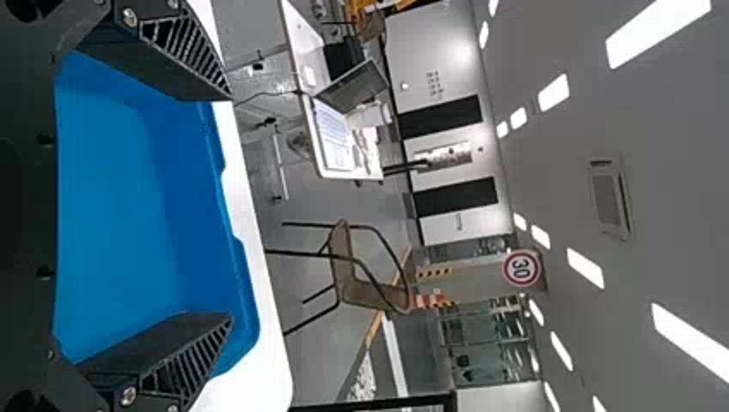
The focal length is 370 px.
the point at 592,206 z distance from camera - 454.5 cm
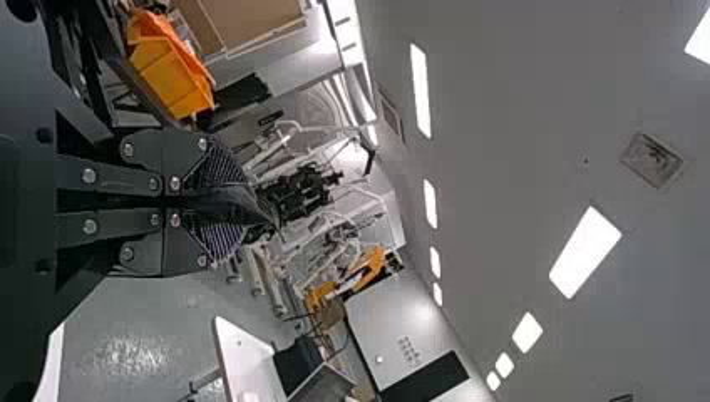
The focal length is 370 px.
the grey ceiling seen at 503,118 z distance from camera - 306.0 cm
